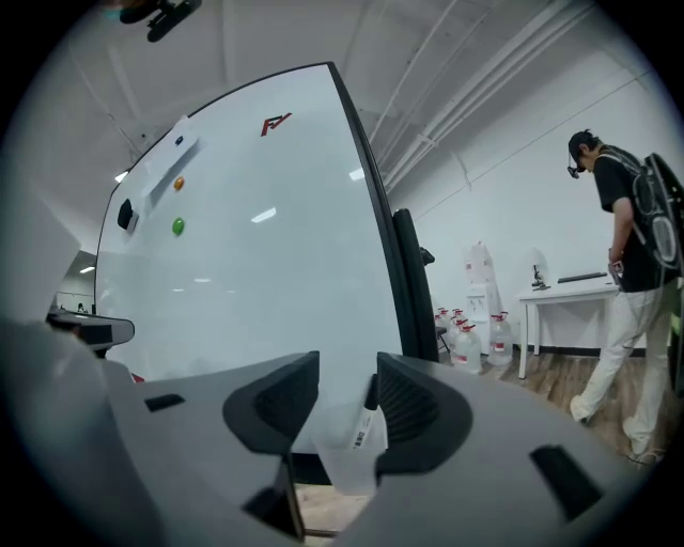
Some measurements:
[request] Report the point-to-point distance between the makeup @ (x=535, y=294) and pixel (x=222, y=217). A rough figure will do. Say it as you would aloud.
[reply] Not found
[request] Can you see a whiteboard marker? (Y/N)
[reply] Y
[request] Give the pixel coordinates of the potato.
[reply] Not in this picture
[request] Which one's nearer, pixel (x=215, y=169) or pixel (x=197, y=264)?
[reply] Pixel (x=197, y=264)
